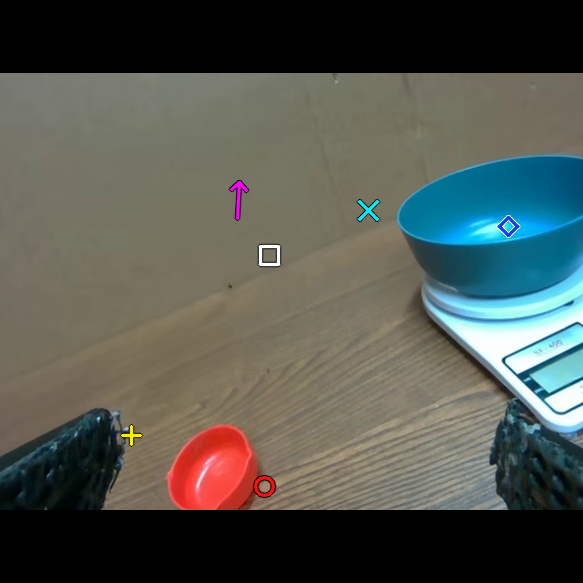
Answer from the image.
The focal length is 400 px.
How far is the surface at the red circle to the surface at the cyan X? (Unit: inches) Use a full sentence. The distance from the surface at the red circle to the surface at the cyan X is 17.4 in.
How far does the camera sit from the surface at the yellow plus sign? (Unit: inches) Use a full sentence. From the lens, the surface at the yellow plus sign is about 15.6 in away.
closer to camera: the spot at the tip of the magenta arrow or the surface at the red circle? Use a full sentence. Looking at the spot at the tip of the magenta arrow and the surface at the red circle, what sits nearer the lens is the surface at the red circle.
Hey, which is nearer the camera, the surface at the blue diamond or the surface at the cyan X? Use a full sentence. The nearer to the camera, of the surface at the blue diamond and the surface at the cyan X, is the surface at the blue diamond.
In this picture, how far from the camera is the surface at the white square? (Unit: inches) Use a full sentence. The range from the camera to the surface at the white square is 24.1 in.
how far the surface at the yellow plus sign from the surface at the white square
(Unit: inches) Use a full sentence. The surface at the white square lies at a distance from the surface at the yellow plus sign of about 12.5 in.
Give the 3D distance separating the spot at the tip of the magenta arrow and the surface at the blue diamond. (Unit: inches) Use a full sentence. The straight-line distance between the spot at the tip of the magenta arrow and the surface at the blue diamond is 13.8 in.
